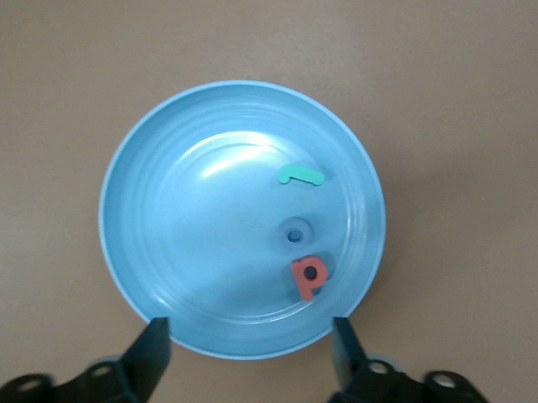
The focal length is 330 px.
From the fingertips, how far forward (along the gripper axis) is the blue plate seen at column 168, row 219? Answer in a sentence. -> The axial distance from the jaws to the blue plate is 84 mm.
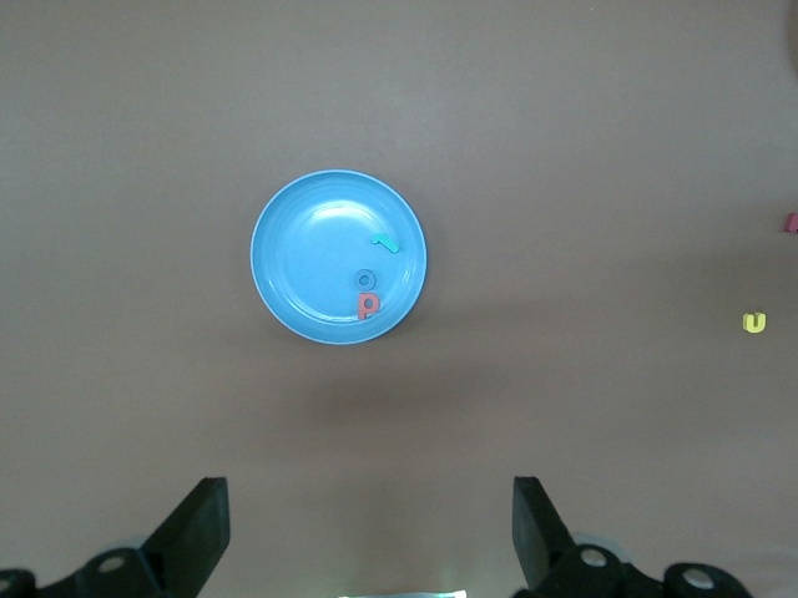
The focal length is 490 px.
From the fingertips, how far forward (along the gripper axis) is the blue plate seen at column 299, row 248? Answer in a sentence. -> The axial distance from the jaws to the blue plate seen at column 299, row 248 is 404 mm.
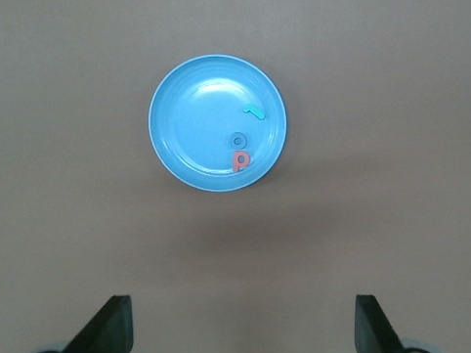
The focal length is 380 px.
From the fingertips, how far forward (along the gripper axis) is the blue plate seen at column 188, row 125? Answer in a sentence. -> The axial distance from the jaws to the blue plate is 406 mm.
